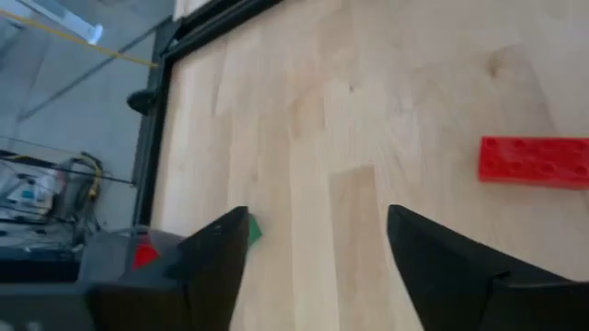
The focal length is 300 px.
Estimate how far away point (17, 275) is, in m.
1.73
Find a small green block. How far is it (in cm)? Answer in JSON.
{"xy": [254, 228], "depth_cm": 9.1}
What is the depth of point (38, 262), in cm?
181.0
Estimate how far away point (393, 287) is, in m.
0.25
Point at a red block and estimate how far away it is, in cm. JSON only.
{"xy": [537, 161], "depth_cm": 20.1}
